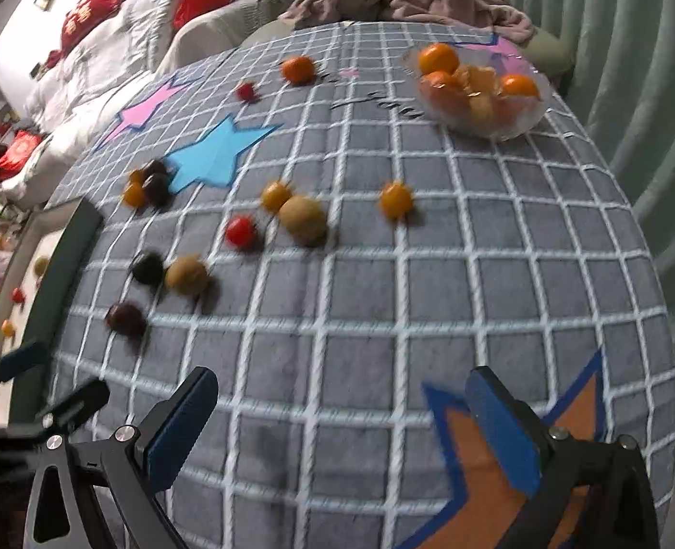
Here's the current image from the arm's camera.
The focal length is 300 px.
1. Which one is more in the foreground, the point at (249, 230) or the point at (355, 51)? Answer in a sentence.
Weighing the point at (249, 230) against the point at (355, 51) for camera distance, the nearer is the point at (249, 230).
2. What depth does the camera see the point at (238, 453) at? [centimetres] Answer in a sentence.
The estimated depth of the point at (238, 453) from the camera is 11.9 centimeters.
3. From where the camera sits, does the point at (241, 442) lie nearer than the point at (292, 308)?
Yep
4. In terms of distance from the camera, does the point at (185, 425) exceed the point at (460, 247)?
Nope
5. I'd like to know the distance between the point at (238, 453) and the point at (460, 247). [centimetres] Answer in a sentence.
The point at (460, 247) lies at a distance from the point at (238, 453) of about 15.9 centimeters.
